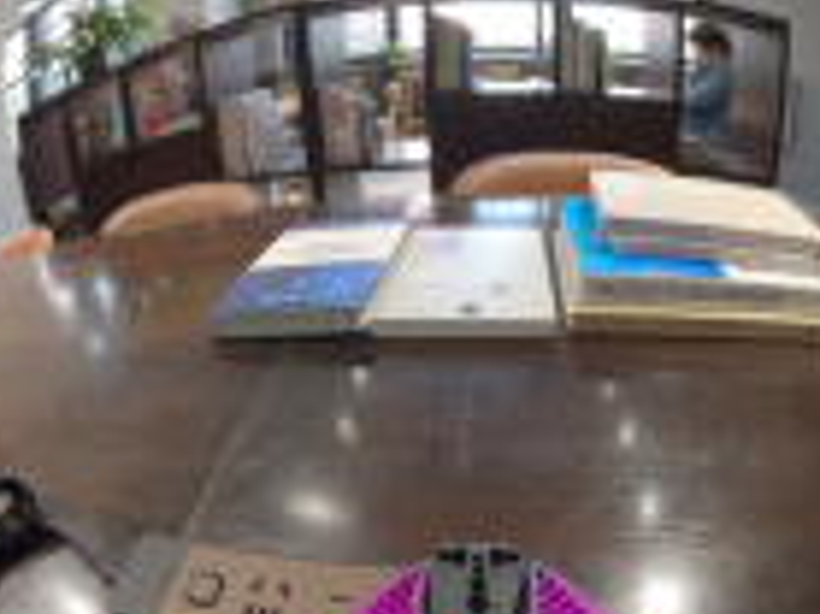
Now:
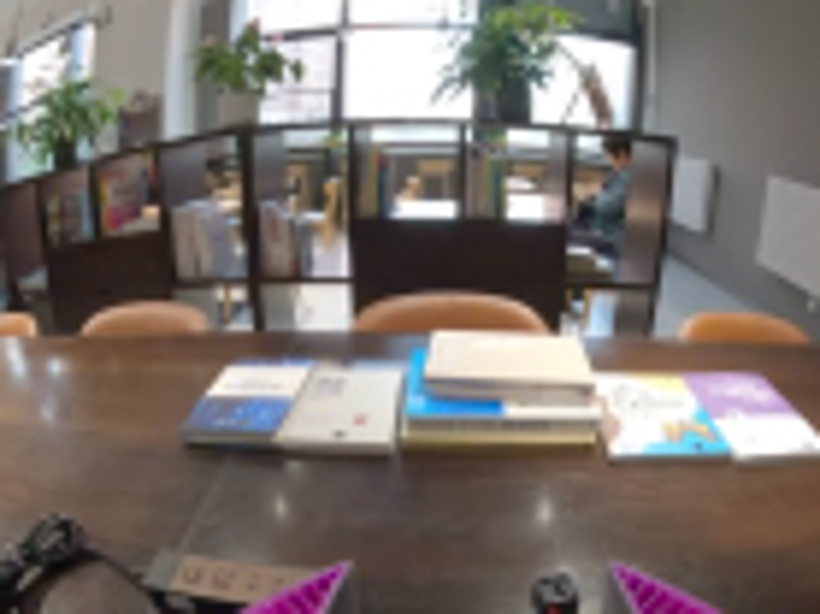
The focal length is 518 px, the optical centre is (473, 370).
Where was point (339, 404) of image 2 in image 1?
[458, 269]
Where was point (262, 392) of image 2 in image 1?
[337, 257]
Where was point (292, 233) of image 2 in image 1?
[358, 115]
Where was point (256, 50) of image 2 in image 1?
out of view
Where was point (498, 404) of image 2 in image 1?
[713, 264]
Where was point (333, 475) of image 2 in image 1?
[466, 373]
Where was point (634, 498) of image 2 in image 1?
out of view
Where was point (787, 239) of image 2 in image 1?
out of view
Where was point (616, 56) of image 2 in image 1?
out of view
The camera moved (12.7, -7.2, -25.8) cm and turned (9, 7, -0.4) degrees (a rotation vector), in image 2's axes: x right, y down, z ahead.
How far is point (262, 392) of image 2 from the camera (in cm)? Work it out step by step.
Same point in image 1: (337, 257)
Lens distortion: too large to triangulate
Depth ≈ 76.7 cm
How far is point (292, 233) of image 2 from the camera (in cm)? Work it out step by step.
Same point in image 1: (358, 115)
Lens distortion: too large to triangulate
Depth ≈ 182.5 cm
